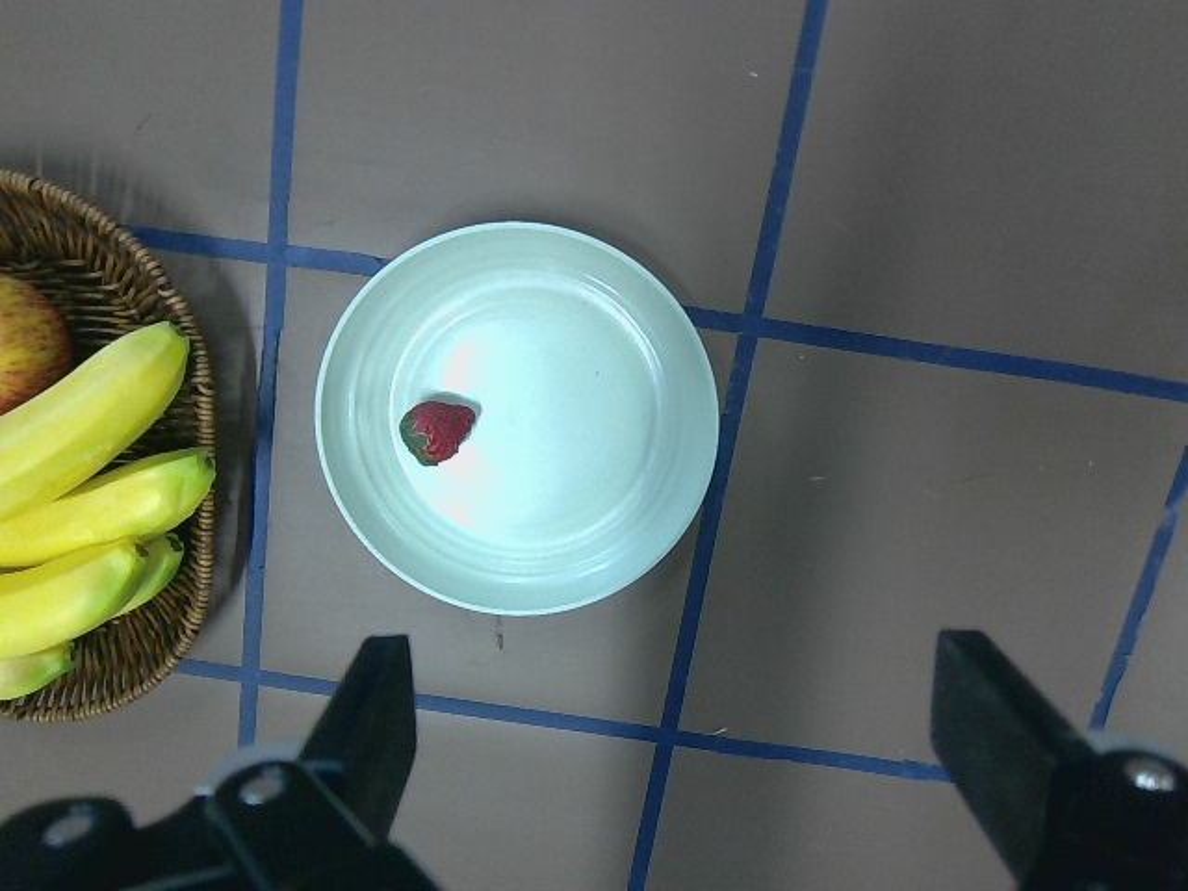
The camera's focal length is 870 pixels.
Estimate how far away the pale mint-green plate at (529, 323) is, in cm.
42.5
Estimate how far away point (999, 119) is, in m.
0.410
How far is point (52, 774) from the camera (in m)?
0.508
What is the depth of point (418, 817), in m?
0.511
